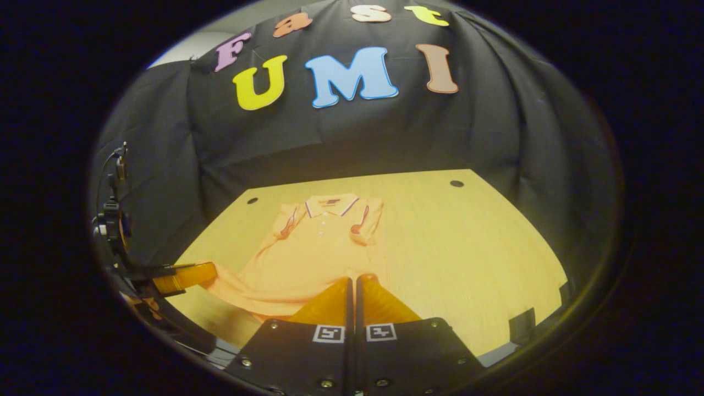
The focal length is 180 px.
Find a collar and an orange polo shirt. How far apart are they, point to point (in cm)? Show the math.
Collar: pixel (333, 204), depth ≈ 54.6 cm
Orange polo shirt: pixel (319, 249), depth ≈ 38.4 cm
Gap across the image ≈ 11.7 cm
Depth gap = 54.6 - 38.4 = 16.2 cm
Distance = √(gap across the image² + depth gap²) = √(11.7² + 16.2²) = 20.0 cm
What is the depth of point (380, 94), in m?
0.560
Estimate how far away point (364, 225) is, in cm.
41.4
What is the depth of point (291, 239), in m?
0.422
